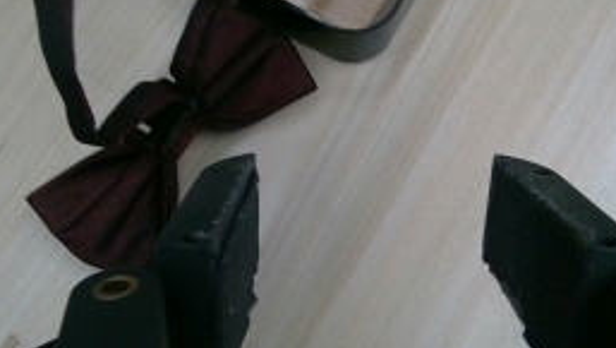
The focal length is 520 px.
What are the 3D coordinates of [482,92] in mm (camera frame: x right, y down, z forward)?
(75, -35, 219)

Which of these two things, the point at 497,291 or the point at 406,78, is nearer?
the point at 497,291

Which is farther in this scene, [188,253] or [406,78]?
[406,78]

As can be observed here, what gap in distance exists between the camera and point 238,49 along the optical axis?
21.4 cm

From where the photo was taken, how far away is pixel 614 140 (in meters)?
0.21

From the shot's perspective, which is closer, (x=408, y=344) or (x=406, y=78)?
(x=408, y=344)

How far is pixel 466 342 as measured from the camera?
0.652 ft

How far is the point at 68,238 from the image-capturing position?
0.660 ft

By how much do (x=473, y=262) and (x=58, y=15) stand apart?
0.551ft

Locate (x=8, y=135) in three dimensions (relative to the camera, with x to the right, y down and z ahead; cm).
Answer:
(-12.9, -1.7, 22.8)

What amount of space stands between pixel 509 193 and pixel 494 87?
0.463 ft

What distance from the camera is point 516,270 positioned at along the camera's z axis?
0.290 feet

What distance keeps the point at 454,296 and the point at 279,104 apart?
0.10m

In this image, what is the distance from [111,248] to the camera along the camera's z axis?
0.20m

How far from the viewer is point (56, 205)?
202mm

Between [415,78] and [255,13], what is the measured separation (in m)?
0.07

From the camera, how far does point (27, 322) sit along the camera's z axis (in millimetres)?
210
